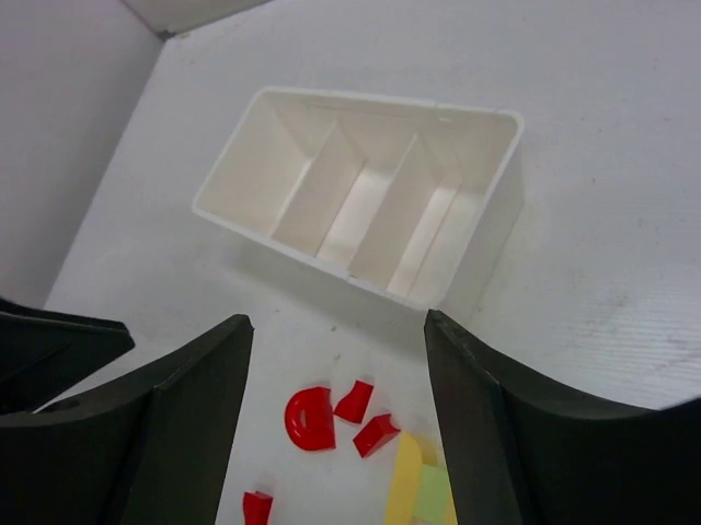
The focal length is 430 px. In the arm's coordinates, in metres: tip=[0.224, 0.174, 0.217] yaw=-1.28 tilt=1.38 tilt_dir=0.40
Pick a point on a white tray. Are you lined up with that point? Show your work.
White tray: at (392, 194)
Where the gripper would land if it went straight down: (481, 406)
Error right in the image ≈ -0.030 m
Error up in the image ≈ 0.151 m
Image right, in the arm's axes = (cos(yaw), sin(yaw)) = (cos(-1.28), sin(-1.28)) = (0.287, -0.958)
Image up, in the arm's axes = (-sin(yaw), cos(yaw)) = (0.958, 0.287)
Move = error right × image right + error up × image up = -0.030 × (0.287, -0.958) + 0.151 × (0.958, 0.287) = (0.136, 0.072) m
Target = tip + move = (0.224, 0.174) + (0.136, 0.072) = (0.360, 0.246) m
Distance to move = √(0.136² + 0.072²) = 0.154 m
Lined up (within 0.02 m)? 0.154 ≥ 0.02, so no
